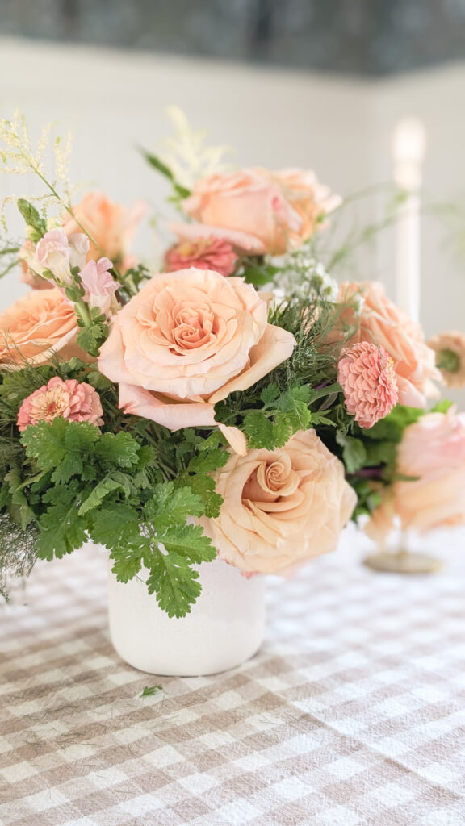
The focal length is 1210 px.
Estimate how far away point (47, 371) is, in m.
0.79
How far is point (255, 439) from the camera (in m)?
0.77
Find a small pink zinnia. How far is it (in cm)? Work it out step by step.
Location: (367, 382)
Opposite edges: (361, 341), (374, 423)
Size in the image = √((374 − 361)² + (423 − 341)²) = 83 px
Actual size ≈ 5.3 cm
Depth = focal length × actual size ÷ size in the image = 1210 × 5.3 ÷ 83 = 77.3 cm
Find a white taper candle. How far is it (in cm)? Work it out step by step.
Location: (408, 211)
Opposite edges: (408, 117), (410, 317)
Size in the image = √((410 − 408)² + (317 − 117)²) = 200 px
Actual size ≈ 20.9 cm
Depth = focal length × actual size ÷ size in the image = 1210 × 20.9 ÷ 200 = 126.4 cm
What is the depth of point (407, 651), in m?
0.92
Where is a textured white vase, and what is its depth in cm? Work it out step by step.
Location: (194, 632)
Opposite edges: (110, 633), (264, 615)
Size in the image = √((264 − 110)² + (633 − 615)²) = 155 px
Actual size ≈ 11.0 cm
Depth = focal length × actual size ÷ size in the image = 1210 × 11.0 ÷ 155 = 85.9 cm
